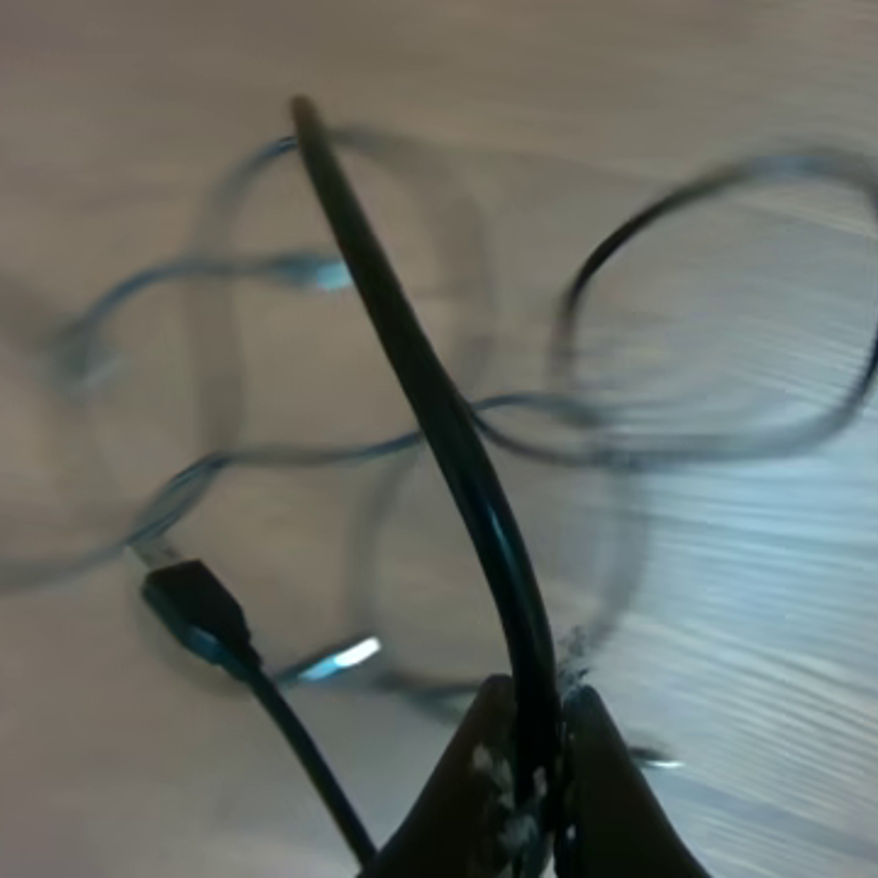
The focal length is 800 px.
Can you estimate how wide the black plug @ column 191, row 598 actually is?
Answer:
3 cm
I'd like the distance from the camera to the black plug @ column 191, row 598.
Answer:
40 cm
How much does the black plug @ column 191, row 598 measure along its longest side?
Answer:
7 cm
